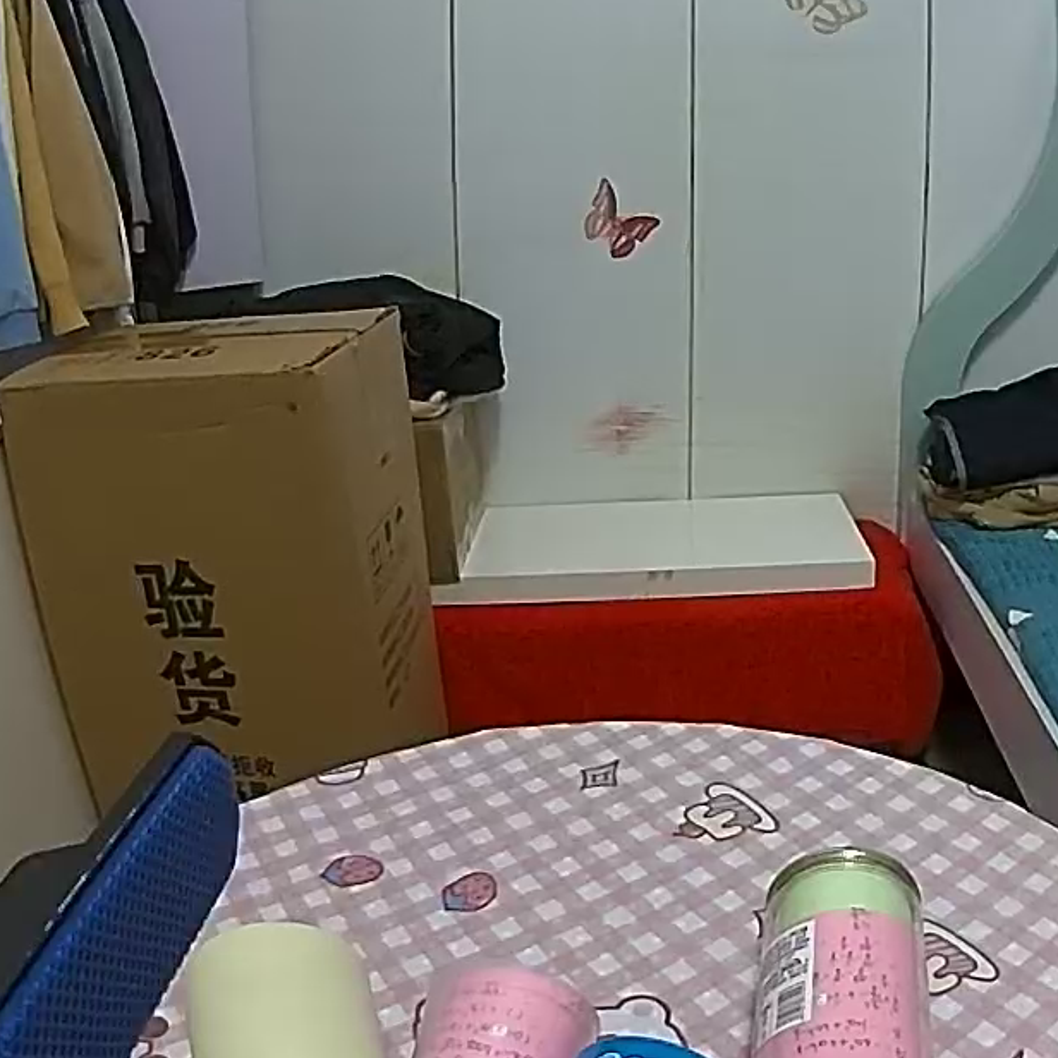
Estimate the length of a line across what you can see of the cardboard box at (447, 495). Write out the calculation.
True size: about 28.1 cm
Endpoints: (440, 584), (456, 401)
Apparent size = sqrt((456 - 440)^2 + (584 - 401)^2) = 184 px
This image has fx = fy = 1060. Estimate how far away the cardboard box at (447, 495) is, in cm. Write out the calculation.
Depth = focal length * true size / apparent size = 1060 * 28.1 / 184 = 161.9 cm
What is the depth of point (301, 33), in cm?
162.1
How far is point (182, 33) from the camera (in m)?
1.539
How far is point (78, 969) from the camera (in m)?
0.072
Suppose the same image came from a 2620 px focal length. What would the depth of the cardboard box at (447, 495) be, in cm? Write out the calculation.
Depth = focal length * true size / apparent size = 2620 * 28.1 / 184 = 400.1 cm
